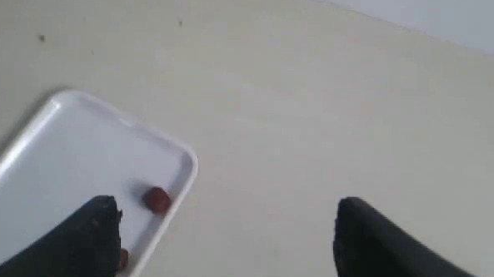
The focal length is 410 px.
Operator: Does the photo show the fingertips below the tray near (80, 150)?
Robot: Yes.
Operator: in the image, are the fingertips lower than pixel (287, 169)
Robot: Yes.
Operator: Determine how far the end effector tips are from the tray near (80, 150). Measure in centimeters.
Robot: ~37.5 centimetres.
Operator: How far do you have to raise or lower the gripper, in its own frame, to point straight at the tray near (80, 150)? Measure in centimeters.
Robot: 12.8 centimetres down.
